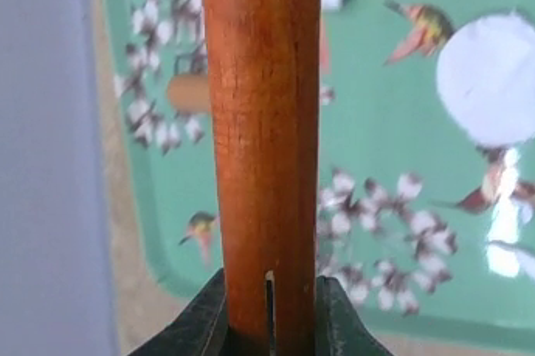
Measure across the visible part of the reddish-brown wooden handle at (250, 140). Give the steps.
True size ≈ 1.4 cm
Edge pixels: (214, 140), (317, 140)
Size in the image = 317 - 214 = 103 px
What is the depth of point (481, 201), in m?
0.412
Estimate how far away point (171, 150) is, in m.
0.576
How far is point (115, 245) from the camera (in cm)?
66.1
